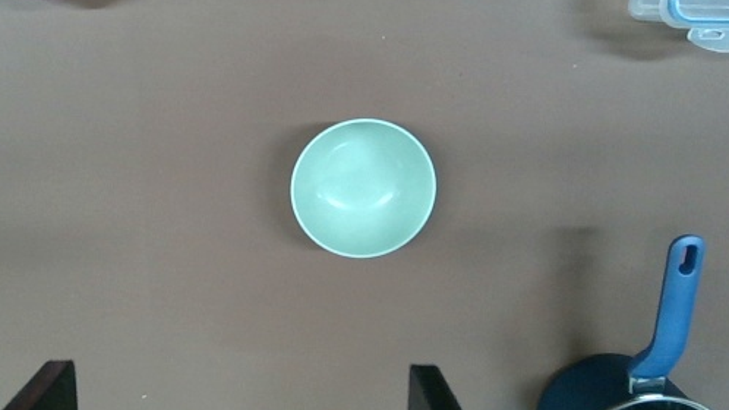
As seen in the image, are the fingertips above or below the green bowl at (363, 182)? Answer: Below.
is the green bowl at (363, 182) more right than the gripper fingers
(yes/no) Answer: Yes.
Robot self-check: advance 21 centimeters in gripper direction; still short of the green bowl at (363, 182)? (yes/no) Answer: Yes.
